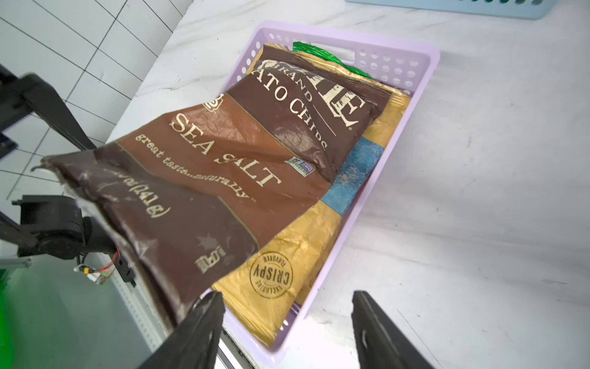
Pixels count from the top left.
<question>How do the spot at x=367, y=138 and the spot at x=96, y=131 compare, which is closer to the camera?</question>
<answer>The spot at x=367, y=138</answer>
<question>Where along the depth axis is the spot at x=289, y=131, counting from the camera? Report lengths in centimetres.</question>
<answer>About 20.3 cm</answer>
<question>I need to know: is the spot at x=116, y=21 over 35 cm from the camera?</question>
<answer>Yes</answer>
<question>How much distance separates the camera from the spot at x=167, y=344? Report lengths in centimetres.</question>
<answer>About 6.4 cm</answer>
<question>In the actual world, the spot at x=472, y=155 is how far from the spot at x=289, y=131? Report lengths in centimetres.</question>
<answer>About 22.3 cm</answer>
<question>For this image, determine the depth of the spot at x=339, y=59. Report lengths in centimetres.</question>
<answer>About 27.3 cm</answer>
